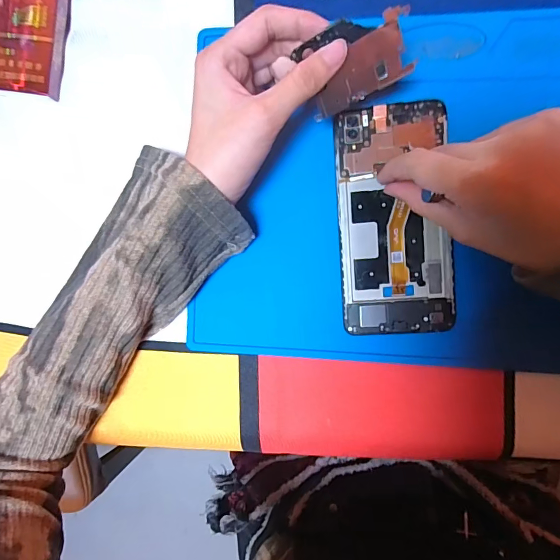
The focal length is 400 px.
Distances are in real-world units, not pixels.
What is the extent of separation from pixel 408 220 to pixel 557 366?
133 mm

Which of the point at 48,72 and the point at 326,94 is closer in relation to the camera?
the point at 326,94

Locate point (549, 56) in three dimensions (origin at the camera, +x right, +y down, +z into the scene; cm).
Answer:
(16.8, -14.0, 27.7)

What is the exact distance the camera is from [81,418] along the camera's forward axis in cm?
25.9

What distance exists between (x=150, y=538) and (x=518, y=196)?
1.369 metres

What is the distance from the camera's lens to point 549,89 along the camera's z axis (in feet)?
0.910

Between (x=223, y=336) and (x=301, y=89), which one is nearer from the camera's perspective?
(x=301, y=89)

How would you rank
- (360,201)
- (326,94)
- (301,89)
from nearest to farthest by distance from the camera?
(301,89)
(326,94)
(360,201)

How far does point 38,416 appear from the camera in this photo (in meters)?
0.239

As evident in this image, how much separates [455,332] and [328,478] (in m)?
0.207

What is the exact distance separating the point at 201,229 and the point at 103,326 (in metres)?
0.088

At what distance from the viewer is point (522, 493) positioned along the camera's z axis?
0.404 metres

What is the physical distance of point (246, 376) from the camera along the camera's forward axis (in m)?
0.284

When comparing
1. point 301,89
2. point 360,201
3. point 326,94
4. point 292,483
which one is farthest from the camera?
point 292,483

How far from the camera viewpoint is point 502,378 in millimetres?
270

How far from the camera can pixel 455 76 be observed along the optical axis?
27.9 cm

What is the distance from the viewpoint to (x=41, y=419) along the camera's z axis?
240 mm

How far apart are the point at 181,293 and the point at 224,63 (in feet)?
0.459

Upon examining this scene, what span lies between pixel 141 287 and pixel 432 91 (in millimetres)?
228

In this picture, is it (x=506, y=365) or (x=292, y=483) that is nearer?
(x=506, y=365)

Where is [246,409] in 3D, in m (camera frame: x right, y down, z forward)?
(-0.026, 0.096, 0.283)

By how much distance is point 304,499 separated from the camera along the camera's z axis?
1.246 feet

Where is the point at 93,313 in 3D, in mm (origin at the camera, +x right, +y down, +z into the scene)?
(-117, 21, 238)
